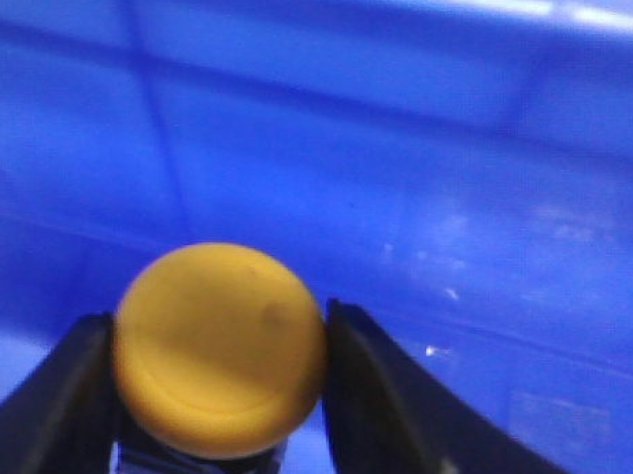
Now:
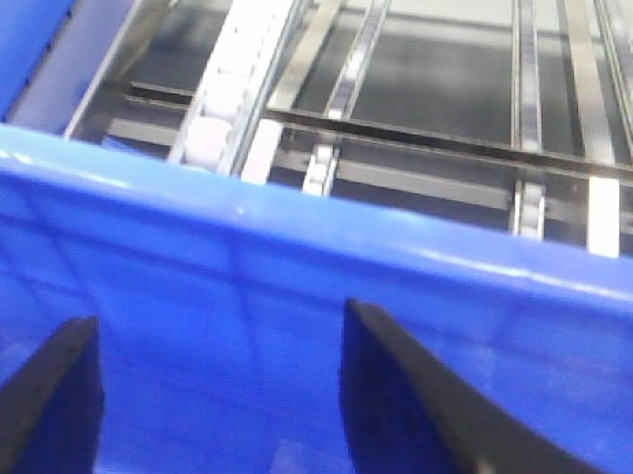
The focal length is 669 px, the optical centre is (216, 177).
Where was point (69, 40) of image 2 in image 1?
out of view
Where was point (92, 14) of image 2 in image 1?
out of view
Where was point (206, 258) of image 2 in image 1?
[91, 22]
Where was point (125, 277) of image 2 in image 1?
out of view
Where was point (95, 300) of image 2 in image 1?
out of view
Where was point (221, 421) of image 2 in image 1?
hidden
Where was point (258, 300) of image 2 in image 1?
[172, 96]
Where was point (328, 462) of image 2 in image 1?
hidden
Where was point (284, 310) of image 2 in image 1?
[208, 109]
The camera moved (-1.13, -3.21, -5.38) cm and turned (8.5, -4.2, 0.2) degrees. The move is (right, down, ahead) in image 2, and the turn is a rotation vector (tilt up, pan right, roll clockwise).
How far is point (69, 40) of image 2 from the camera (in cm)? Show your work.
In image 1: out of view, so can't triangulate
Depth by eye ≈ 41.3 cm
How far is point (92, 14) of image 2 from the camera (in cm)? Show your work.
In image 1: out of view, so can't triangulate
Depth by eye ≈ 42.4 cm
